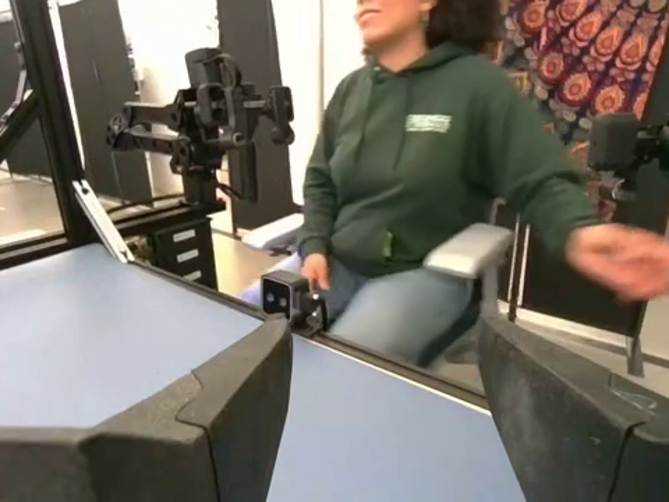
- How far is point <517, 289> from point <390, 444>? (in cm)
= 168.7
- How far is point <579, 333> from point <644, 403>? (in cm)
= 193.8
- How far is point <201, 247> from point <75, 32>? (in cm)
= 343.5
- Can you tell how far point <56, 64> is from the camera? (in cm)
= 64.5
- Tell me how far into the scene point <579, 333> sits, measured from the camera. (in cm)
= 174.1
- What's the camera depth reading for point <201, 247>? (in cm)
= 89.2
